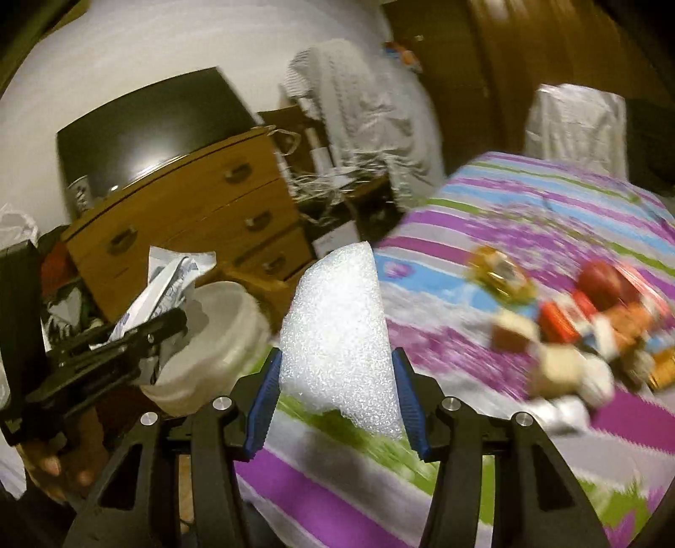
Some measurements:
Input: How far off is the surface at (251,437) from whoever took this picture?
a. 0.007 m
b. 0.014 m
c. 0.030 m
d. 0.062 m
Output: d
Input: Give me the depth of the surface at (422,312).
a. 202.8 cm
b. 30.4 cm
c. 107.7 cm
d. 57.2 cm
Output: b
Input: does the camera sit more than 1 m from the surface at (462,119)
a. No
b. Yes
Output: b
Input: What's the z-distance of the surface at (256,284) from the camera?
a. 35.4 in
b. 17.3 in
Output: b
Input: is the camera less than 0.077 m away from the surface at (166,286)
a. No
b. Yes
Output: a
